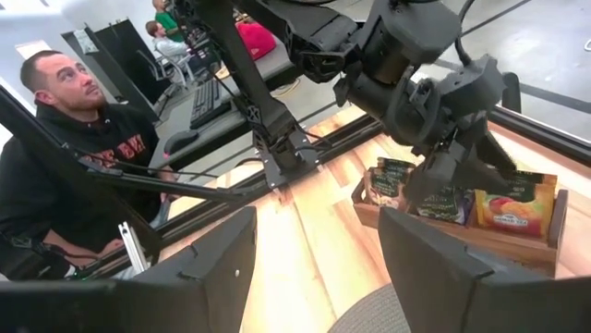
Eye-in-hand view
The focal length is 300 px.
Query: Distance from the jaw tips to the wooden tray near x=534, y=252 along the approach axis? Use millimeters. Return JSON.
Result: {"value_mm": 164}
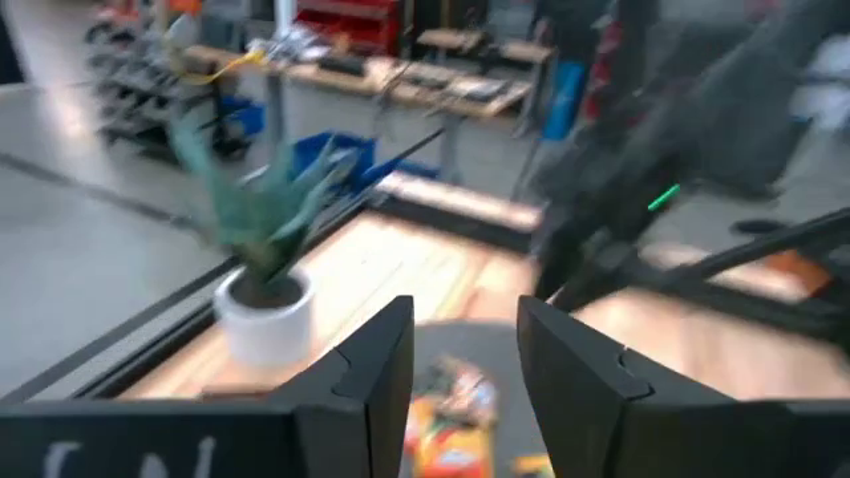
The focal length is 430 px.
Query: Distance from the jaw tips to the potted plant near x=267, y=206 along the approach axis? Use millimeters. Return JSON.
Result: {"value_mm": 293}
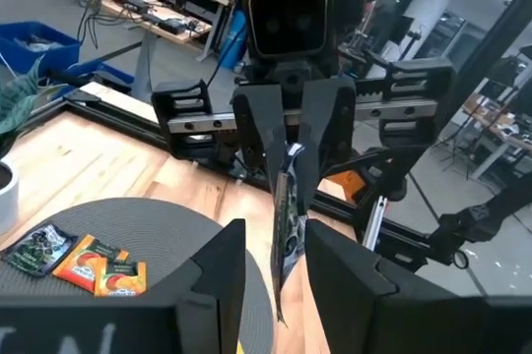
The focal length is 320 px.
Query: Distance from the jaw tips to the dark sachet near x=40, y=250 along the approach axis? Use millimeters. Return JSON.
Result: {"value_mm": 263}
